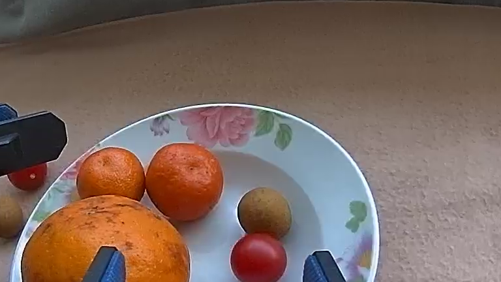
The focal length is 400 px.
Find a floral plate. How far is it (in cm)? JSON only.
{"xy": [346, 160], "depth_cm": 18.4}
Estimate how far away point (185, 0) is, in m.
0.352
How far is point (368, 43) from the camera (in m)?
0.290
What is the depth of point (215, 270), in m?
0.193
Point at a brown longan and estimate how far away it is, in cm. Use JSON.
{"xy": [264, 212], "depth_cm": 18.6}
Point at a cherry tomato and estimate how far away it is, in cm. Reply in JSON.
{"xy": [258, 259], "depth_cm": 16.7}
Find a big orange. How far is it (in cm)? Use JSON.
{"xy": [149, 264], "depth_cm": 14.5}
